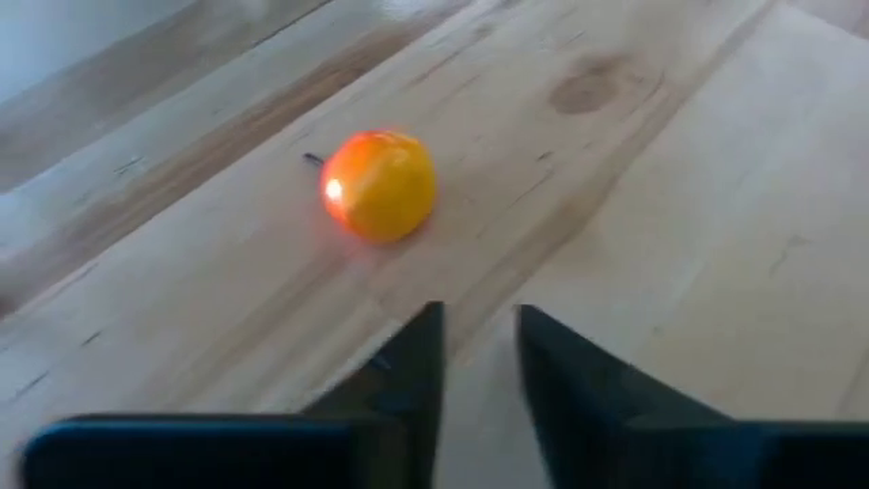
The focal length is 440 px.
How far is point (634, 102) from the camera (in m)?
0.167
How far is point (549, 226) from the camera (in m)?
0.143
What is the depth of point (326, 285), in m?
0.133
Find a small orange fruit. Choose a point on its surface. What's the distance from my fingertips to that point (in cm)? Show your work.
Where the fingertips would meet: at (478, 325), depth ≈ 11.0 cm
Small orange fruit: at (378, 182), depth ≈ 12.3 cm
Forward = object depth − fingertip depth = 12.3 − 11.0 = 1.3 cm
Right of the fingertips ≈ -2.7 cm
Down from the fingertips ≈ -3.7 cm
Total distance = √(forward² + right² + down²) = √(1.3² + (-2.7)² + (-3.7)²) = 4.8 cm
